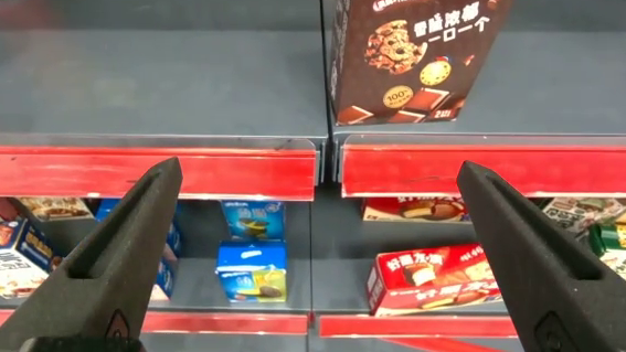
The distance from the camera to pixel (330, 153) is 0.28 m.
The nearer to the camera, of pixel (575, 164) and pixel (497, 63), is pixel (575, 164).
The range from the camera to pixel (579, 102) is 0.29 m.
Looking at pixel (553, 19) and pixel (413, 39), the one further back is pixel (553, 19).
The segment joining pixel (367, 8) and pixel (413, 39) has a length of 0.04 m.
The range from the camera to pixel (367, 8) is 0.20 m.
